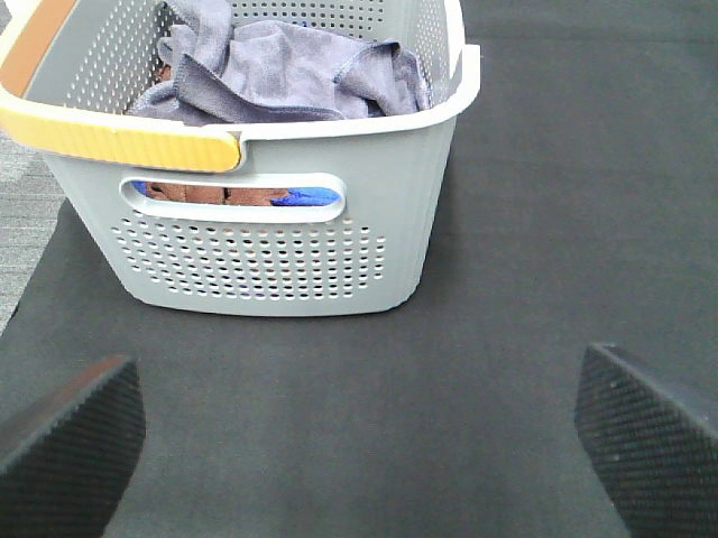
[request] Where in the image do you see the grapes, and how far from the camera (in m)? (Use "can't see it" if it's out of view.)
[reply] can't see it
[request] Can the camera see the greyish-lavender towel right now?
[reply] yes
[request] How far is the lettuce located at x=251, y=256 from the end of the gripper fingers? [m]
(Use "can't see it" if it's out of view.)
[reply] can't see it
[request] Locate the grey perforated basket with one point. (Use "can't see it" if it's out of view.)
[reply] x=281, y=252
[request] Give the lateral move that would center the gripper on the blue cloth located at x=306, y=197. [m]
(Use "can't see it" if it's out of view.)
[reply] 0.032 to the left
